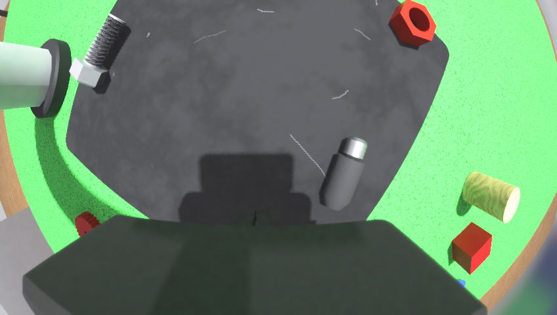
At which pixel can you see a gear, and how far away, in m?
(85,222), 0.137 m

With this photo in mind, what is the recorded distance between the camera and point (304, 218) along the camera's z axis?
0.148 metres

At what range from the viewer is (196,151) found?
0.137m

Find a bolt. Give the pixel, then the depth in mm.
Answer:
(96, 55), 99 mm

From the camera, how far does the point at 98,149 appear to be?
135mm

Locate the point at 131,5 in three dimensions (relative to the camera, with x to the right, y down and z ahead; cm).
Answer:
(-12.8, -13.2, 11.0)

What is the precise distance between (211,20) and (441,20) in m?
0.200

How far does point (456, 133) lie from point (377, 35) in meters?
0.113

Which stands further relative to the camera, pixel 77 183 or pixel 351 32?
pixel 77 183

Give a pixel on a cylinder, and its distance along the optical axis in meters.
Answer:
(491, 195), 0.109 meters

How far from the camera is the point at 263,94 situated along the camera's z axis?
0.130 meters

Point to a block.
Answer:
(471, 247)

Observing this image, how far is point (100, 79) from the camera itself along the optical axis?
0.371 ft

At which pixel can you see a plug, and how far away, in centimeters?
[345,174], 12.2 centimeters

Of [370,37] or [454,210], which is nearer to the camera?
[370,37]

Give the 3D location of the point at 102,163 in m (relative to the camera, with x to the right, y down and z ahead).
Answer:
(-0.159, 0.005, 0.138)

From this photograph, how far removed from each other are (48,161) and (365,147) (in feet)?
1.108

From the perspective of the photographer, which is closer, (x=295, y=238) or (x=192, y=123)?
(x=295, y=238)

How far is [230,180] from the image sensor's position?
14.1 centimetres

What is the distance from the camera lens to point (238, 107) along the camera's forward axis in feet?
0.431

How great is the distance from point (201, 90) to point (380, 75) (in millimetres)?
127

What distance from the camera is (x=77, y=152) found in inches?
5.32

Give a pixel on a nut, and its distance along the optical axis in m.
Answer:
[418,18], 0.110 m
